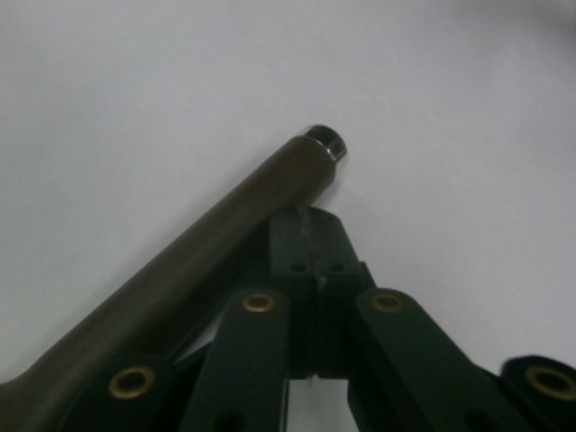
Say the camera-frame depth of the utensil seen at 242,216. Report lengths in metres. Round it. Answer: That's 0.09 m.
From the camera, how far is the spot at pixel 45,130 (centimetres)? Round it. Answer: Estimated at 11 cm.
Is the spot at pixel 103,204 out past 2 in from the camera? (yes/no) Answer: yes
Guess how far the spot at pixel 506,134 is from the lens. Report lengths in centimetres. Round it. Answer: Somewhere near 18 cm.
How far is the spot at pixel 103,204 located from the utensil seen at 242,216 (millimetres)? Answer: Roughly 46 mm in a straight line.
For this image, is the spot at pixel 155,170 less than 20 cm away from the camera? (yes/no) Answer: yes
